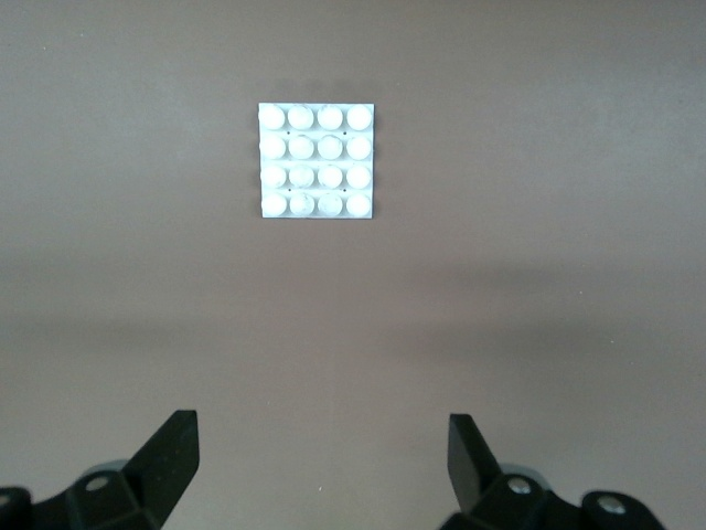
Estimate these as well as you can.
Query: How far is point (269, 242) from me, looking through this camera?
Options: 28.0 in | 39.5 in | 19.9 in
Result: 19.9 in
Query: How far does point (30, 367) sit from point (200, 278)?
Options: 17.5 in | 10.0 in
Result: 10.0 in
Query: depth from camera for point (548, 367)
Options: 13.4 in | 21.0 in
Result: 21.0 in
